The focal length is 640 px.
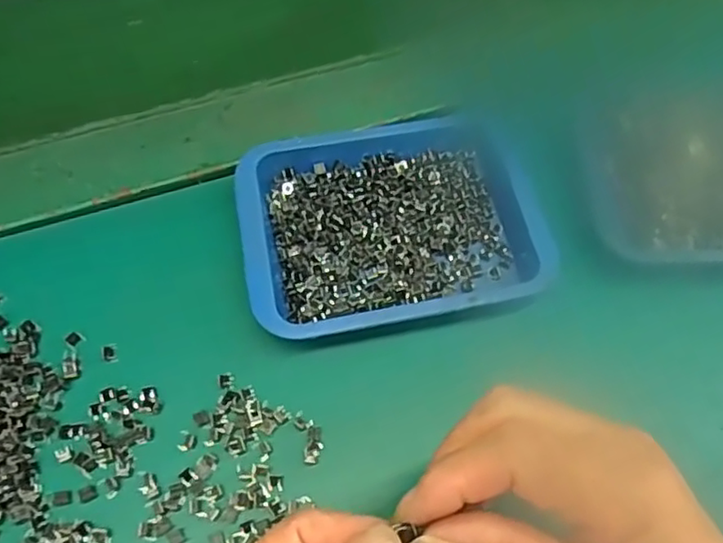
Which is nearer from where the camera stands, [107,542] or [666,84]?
[107,542]

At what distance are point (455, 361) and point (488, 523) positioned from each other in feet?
0.507

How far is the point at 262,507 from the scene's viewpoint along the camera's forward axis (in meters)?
0.291

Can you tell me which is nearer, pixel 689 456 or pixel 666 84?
pixel 689 456

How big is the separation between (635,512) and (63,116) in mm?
384

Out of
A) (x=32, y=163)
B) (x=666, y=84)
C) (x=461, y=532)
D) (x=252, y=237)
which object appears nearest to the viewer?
(x=461, y=532)

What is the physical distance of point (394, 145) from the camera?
37.3cm

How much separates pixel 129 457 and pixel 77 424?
0.031 m

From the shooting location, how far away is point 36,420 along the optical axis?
1.015 ft

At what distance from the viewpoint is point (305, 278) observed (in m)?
0.338

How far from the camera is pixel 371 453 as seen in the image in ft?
1.034

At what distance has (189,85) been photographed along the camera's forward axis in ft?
1.361

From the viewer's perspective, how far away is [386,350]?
348mm

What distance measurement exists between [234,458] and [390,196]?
0.160 m

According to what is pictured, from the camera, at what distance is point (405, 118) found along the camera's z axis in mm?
386

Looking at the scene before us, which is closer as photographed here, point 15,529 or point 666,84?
point 15,529

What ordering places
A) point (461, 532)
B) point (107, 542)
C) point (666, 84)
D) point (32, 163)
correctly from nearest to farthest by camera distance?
point (461, 532), point (107, 542), point (32, 163), point (666, 84)

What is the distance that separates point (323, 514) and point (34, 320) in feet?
0.676

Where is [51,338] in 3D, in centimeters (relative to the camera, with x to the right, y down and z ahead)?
(-15.6, 3.3, 33.0)

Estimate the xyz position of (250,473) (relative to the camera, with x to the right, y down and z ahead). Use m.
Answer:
(-0.051, 0.093, 0.298)

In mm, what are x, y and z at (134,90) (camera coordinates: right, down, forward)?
(-143, -114, 412)

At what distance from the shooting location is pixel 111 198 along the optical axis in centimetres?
36.3

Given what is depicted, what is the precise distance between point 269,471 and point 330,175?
0.165m
